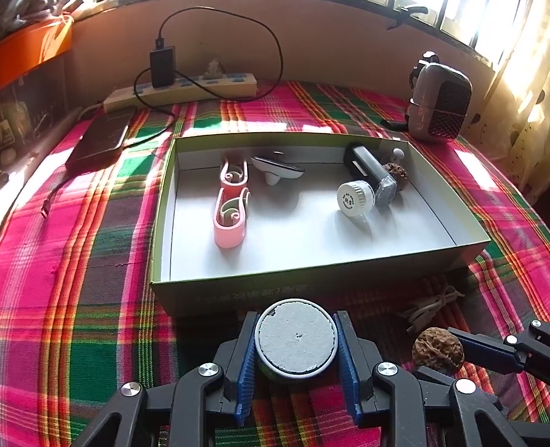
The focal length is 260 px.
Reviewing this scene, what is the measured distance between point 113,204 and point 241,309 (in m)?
0.151

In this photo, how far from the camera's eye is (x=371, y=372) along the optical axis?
7.1 centimetres

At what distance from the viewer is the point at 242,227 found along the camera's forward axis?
0.172 m

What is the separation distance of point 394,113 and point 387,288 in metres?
0.405

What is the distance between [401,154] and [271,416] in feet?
0.827

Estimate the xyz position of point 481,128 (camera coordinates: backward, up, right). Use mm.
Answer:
(-584, 313, 616)

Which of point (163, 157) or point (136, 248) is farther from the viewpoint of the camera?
point (163, 157)

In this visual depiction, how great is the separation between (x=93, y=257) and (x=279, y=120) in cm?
26.7

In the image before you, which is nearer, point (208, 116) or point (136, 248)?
point (136, 248)

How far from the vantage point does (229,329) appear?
0.138 metres

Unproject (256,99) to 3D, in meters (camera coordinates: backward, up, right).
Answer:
(-0.384, 0.197, -0.031)

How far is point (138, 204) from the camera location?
203mm

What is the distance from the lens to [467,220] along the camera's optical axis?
0.186 metres

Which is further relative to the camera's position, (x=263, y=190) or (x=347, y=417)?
(x=263, y=190)

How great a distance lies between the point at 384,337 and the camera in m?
0.140

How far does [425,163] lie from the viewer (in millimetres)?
234

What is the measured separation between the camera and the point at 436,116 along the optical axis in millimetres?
315

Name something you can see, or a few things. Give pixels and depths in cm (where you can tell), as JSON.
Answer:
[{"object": "white-and-dark gadget", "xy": [277, 169], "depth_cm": 20.8}, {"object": "dark phone", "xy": [99, 136], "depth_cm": 26.7}, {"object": "pink clip", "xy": [231, 209], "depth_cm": 18.4}, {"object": "power strip", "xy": [180, 89], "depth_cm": 35.7}, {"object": "box", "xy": [317, 292], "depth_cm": 15.0}, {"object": "black-and-clear light", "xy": [371, 171]}]
